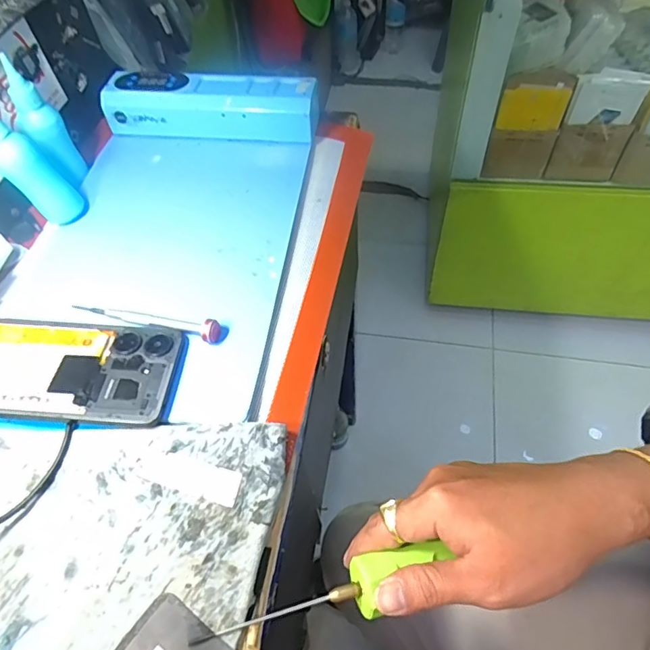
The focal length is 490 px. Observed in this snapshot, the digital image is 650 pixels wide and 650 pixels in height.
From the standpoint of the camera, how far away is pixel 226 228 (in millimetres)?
437

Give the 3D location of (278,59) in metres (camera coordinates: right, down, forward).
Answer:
(-0.143, -0.822, 1.533)

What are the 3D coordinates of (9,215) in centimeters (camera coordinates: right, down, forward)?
(-28.5, -9.8, 44.6)

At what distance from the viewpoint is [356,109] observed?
2132 mm

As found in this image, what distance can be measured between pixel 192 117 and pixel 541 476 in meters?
0.438

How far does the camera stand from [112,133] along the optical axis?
0.511 meters

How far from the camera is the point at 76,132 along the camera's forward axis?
50.7 cm

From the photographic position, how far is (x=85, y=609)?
0.917ft

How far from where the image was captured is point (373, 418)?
1368mm

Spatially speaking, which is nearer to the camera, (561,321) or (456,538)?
(456,538)

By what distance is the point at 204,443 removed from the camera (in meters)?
0.321

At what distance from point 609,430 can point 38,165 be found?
1440 mm

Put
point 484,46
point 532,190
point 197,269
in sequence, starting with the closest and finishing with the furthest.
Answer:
point 197,269
point 484,46
point 532,190

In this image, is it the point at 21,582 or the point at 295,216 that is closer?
the point at 21,582

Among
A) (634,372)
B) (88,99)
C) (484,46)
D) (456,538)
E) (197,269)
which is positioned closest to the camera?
(456,538)

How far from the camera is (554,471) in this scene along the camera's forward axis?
29.4cm

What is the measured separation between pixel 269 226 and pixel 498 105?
616 mm

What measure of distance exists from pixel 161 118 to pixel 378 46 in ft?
6.558

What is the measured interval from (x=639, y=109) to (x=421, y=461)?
963 mm

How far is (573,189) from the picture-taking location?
97.1cm

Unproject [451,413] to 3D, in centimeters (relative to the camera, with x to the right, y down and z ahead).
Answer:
(35.0, 24.5, 137.4)

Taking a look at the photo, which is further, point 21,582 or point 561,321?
point 561,321

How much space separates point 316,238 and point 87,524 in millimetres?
279
